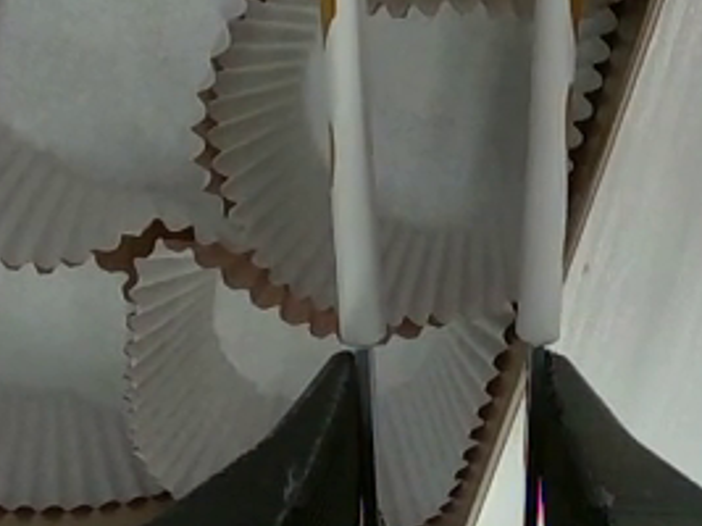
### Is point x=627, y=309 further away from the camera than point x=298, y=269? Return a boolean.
true

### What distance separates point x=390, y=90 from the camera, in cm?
Point x=390, y=90 is at a depth of 20.2 centimeters.

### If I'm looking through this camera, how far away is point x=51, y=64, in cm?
The camera is separated from point x=51, y=64 by 20.4 centimeters.

